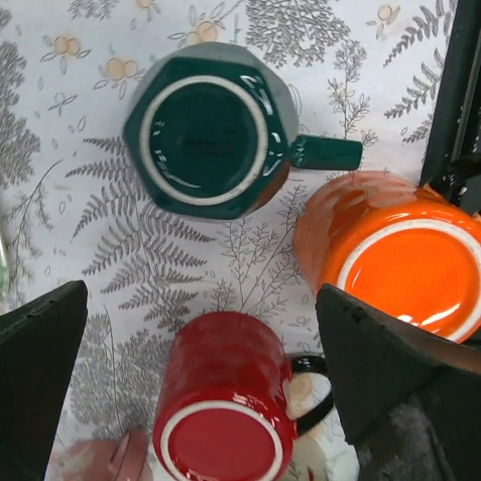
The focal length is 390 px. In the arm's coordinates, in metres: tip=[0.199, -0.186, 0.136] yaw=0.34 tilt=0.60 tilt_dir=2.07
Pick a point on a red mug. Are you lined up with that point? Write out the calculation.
Red mug: pixel (224, 428)
Where the gripper would land if lowered straight down: (220, 222)
Gap right in the picture ≈ 0.010 m
Gap up in the picture ≈ -0.098 m
Picture right, in the arm's axes = (cos(yaw), sin(yaw)) = (cos(0.34), sin(0.34)) = (0.943, 0.333)
Picture up, in the arm's axes = (-sin(yaw), cos(yaw)) = (-0.333, 0.943)
Move = gap right × picture right + gap up × picture up = 0.010 × (0.943, 0.333) + (-0.098) × (-0.333, 0.943) = (0.042, -0.089) m
Goal = tip + move = (0.199, -0.186) + (0.042, -0.089) = (0.241, -0.275) m
Length of the move = √(0.042² + (-0.089)²) = 0.098 m
Lined up (within 0.02 m)? 0.098 ≥ 0.02, so no
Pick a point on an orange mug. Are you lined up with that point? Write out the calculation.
Orange mug: pixel (389, 241)
Where the gripper would land if lowered straight down: (220, 222)
Gap right in the picture ≈ 0.081 m
Gap up in the picture ≈ 0.014 m, after correcting for the viewing angle (in raw pixels, the point is below the landing spot)
Picture right, in the arm's axes = (cos(yaw), sin(yaw)) = (cos(0.34), sin(0.34)) = (0.943, 0.333)
Picture up, in the arm's axes = (-sin(yaw), cos(yaw)) = (-0.333, 0.943)
Move = gap right × picture right + gap up × picture up = 0.081 × (0.943, 0.333) + 0.014 × (-0.333, 0.943) = (0.072, 0.040) m
Goal = tip + move = (0.199, -0.186) + (0.072, 0.040) = (0.271, -0.146) m
Length of the move = √(0.072² + 0.040²) = 0.082 m
Lined up (within 0.02 m)? 0.082 ≥ 0.02, so no
